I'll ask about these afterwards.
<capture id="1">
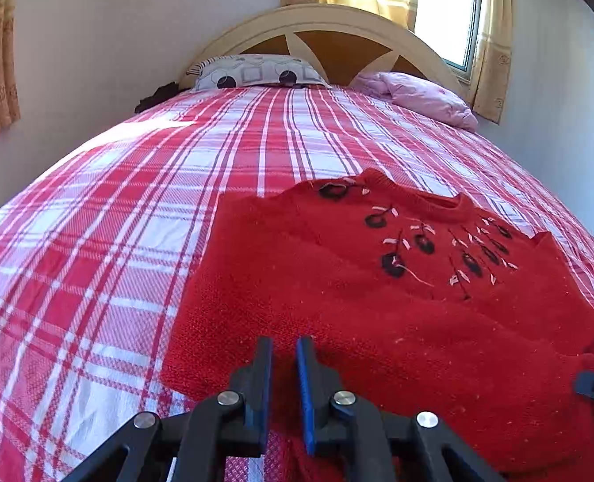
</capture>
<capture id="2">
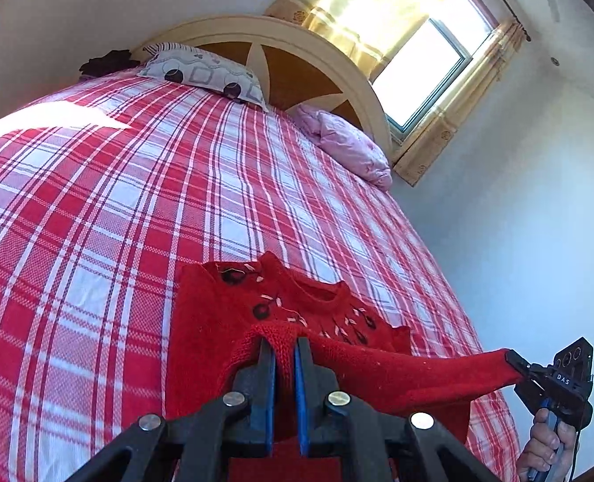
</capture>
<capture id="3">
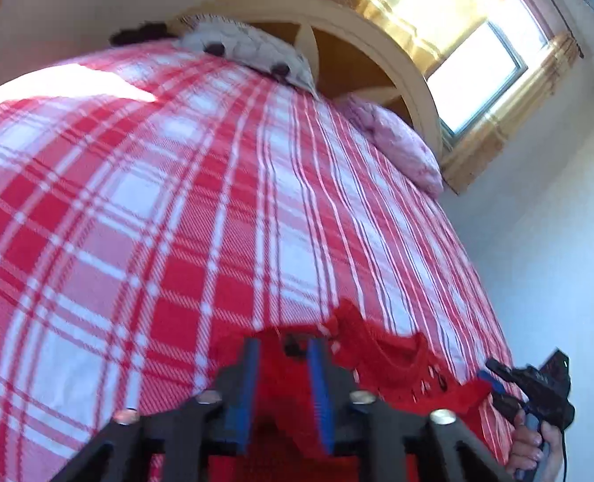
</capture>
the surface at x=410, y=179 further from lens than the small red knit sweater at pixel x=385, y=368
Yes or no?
yes
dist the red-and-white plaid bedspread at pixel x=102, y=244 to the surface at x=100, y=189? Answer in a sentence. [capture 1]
That's roughly 12.0 centimetres.
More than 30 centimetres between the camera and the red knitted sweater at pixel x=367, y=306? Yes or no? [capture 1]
no
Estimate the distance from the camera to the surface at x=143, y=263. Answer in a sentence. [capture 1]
It's about 18.2 centimetres away.
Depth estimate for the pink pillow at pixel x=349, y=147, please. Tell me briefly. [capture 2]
Roughly 125.2 centimetres from the viewpoint.
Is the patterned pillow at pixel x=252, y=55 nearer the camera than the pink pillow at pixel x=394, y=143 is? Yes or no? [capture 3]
yes
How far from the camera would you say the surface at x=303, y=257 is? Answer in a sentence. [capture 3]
The surface at x=303, y=257 sits about 27.6 centimetres away.
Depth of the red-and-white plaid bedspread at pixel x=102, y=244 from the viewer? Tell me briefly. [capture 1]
19.1 centimetres or so.
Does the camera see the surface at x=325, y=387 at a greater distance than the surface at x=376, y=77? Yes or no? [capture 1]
no
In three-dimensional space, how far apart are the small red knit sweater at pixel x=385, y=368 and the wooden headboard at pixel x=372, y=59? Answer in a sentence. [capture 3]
The distance is about 151.1 centimetres.
